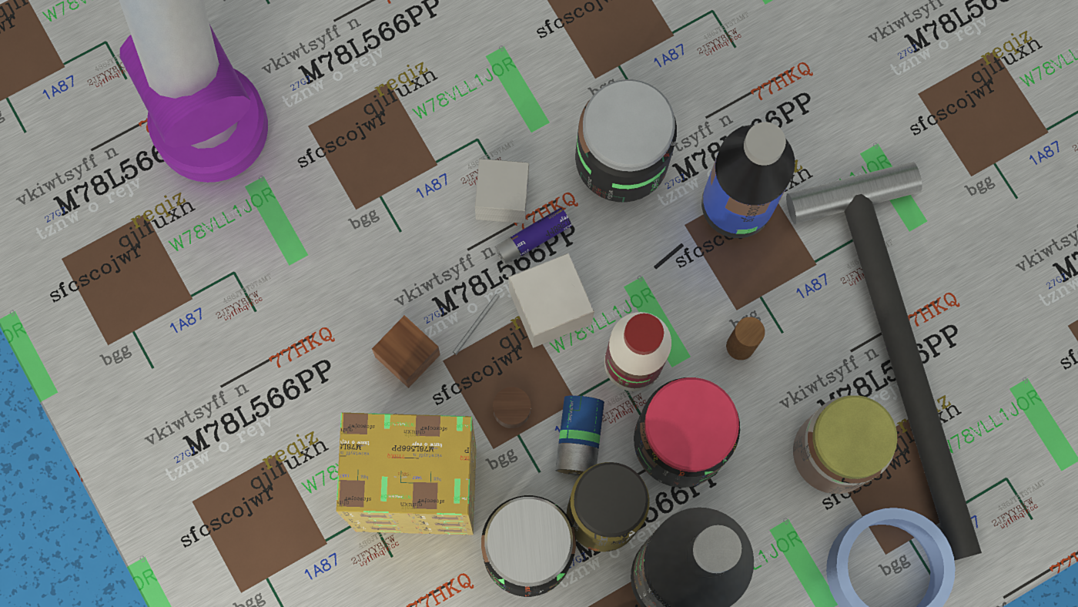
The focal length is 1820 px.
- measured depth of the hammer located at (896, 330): 1.50 m
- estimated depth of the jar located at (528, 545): 1.37 m
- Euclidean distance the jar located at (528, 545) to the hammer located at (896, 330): 0.36 m
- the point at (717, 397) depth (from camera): 1.40 m
